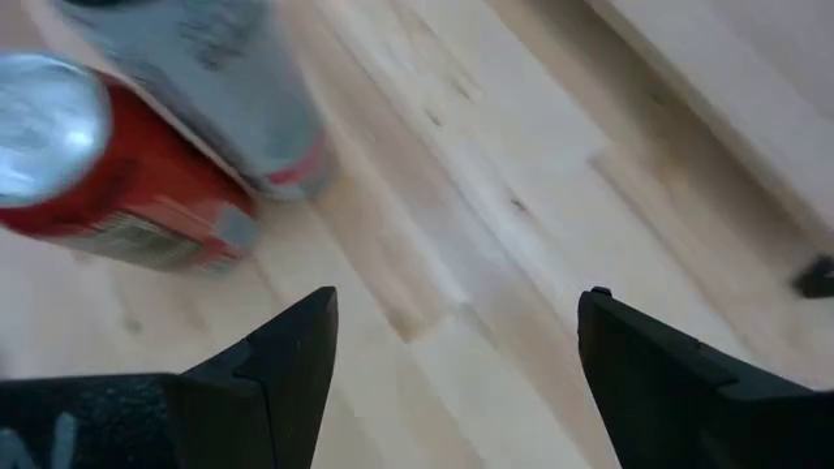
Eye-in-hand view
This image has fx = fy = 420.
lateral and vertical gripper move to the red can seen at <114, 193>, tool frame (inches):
left by 4.7, up by 0.8
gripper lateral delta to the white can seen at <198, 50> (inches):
left by 3.2
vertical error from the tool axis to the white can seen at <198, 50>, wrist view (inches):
up by 2.6
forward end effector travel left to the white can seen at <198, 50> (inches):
1.7
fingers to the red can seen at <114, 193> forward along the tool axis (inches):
1.7
